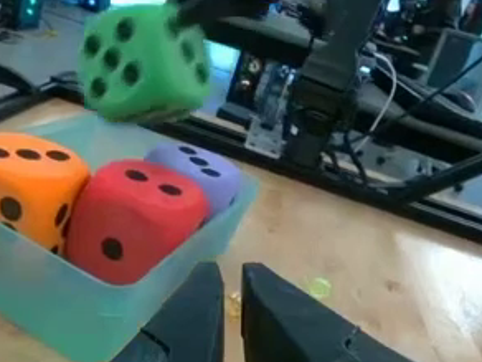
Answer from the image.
Of left or right, which half of the picture contains the part of the teal tray near (80, 313)?
A. left
B. right
Answer: A
In a vertically flipped version of this photo, is the teal tray near (80, 313) on the left or right?
A. left
B. right
Answer: A
Turn the image a quarter turn anticlockwise: which of the red die near (141, 209) or the green die near (146, 60) is then nearer the right-hand edge?
A. the red die
B. the green die
Answer: A
